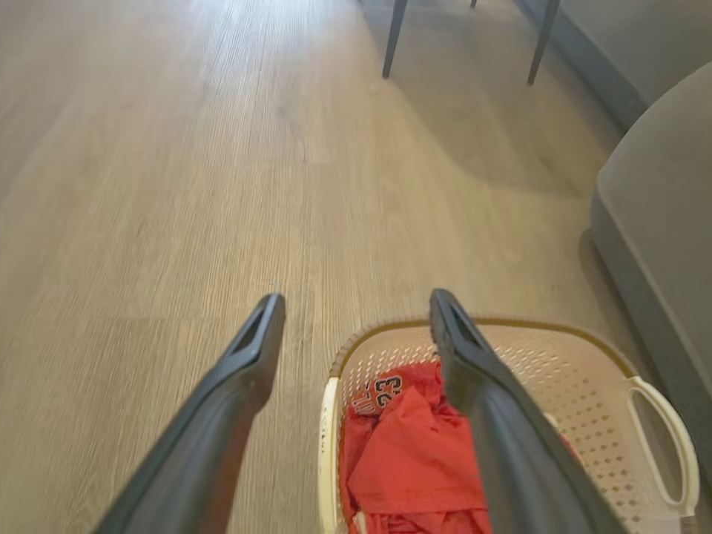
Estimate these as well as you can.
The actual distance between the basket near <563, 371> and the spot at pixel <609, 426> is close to 6.5cm.
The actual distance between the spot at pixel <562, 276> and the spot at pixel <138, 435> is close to 64.5cm.
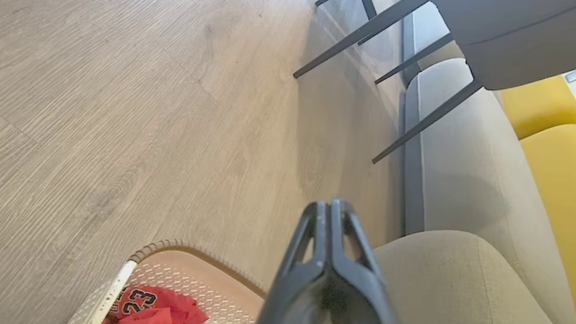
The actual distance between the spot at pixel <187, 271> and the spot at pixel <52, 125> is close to 28.6cm.
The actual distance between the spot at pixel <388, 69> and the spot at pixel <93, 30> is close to 142.8cm.
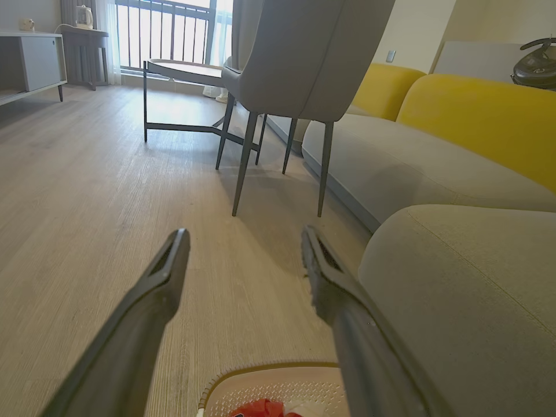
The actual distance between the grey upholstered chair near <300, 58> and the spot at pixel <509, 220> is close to 71.7cm.
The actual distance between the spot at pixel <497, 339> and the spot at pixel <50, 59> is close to 294.7cm.
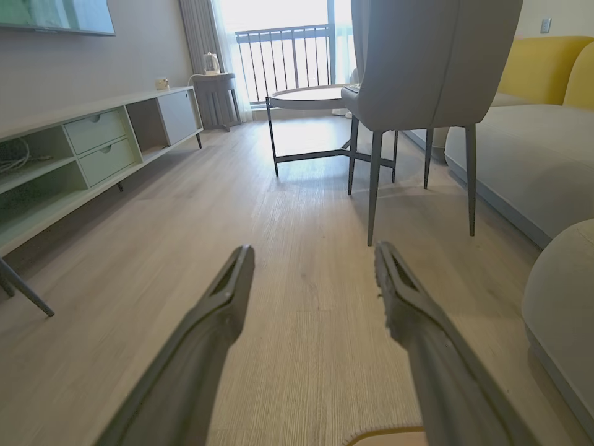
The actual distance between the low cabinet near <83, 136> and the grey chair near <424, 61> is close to 155.1cm.
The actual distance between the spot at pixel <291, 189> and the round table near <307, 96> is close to 51.8cm.
